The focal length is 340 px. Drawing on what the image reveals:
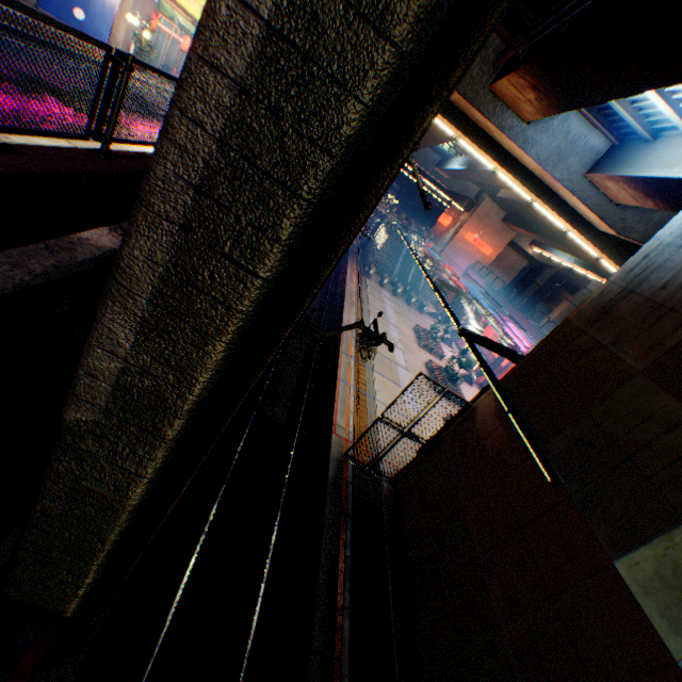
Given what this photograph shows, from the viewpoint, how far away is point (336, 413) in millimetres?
15781

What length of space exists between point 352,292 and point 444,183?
22.8 metres

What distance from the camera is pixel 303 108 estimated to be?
8.19ft

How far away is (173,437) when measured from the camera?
13.3 feet

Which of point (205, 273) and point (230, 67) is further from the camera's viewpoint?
point (205, 273)

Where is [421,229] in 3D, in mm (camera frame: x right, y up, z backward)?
(12483, 17277, -52906)

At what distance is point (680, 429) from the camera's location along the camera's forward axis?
22.3 ft

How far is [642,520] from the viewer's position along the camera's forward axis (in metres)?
6.56

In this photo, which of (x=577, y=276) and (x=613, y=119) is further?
(x=577, y=276)

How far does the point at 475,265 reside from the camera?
47.6 metres

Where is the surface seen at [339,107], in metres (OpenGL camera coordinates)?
(-0.01, 1.70, -2.48)

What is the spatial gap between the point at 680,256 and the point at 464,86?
958cm

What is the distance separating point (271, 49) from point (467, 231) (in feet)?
158

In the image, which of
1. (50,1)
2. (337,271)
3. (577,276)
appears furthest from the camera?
(577,276)

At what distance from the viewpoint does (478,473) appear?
10.6m

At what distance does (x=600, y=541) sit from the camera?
6.95 m

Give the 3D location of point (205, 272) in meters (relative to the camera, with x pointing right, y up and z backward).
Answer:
(-1.23, 0.62, -3.10)

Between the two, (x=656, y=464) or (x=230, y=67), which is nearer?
(x=230, y=67)

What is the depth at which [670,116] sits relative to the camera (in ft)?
33.2

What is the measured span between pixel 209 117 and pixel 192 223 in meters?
0.81

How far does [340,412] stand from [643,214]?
15912mm

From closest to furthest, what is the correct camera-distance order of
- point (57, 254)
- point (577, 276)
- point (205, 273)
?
point (205, 273)
point (57, 254)
point (577, 276)

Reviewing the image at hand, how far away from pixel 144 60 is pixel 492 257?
4258cm
